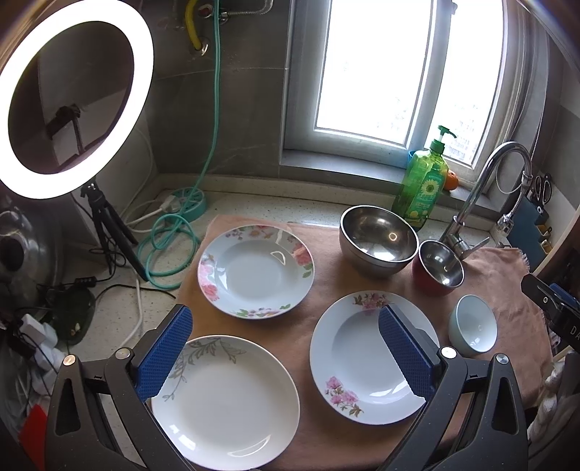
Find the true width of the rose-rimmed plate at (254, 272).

17.8 cm

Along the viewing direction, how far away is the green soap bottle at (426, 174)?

40.0 cm

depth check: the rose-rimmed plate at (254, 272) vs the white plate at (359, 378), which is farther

the rose-rimmed plate

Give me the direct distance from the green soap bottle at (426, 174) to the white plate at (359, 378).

41.8 cm

